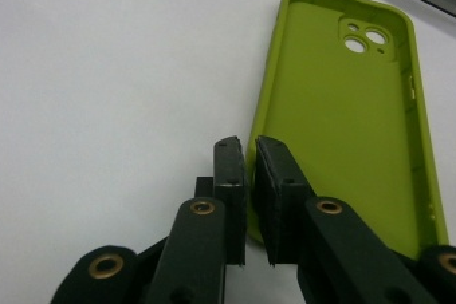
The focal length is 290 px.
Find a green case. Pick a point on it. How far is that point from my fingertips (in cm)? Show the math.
Where the fingertips would meet: at (245, 160), depth ≈ 11.2 cm
Green case: at (342, 107), depth ≈ 13.5 cm
Ahead = object depth − fingertip depth = 13.5 − 11.2 = 2.3 cm
Right of the fingertips ≈ 4.7 cm
Down from the fingertips ≈ -2.3 cm
Total distance = √(ahead² + right² + down²) = √(2.3² + 4.7² + (-2.3)²) = 5.7 cm
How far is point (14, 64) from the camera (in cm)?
13.4
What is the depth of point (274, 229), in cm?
7.5
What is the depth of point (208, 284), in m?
0.05
